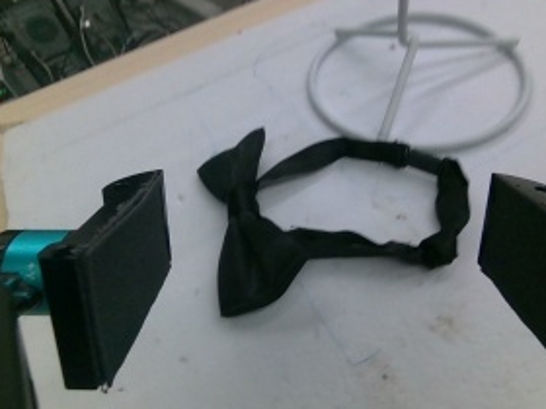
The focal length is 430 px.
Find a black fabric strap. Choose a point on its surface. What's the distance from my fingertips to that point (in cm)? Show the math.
Where the fingertips would meet: pixel (319, 203), depth ≈ 11.4 cm
Black fabric strap: pixel (266, 252), depth ≈ 19.1 cm
Forward = object depth - fingertip depth = 19.1 - 11.4 = 7.7 cm
Right of the fingertips ≈ -1.7 cm
Down from the fingertips ≈ 2.7 cm
Straight-line distance = √(forward² + right² + down²) = √(7.7² + (-1.7)² + 2.7²) = 8.3 cm
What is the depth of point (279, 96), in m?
0.285
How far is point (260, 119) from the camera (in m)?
0.273
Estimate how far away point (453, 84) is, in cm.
26.7
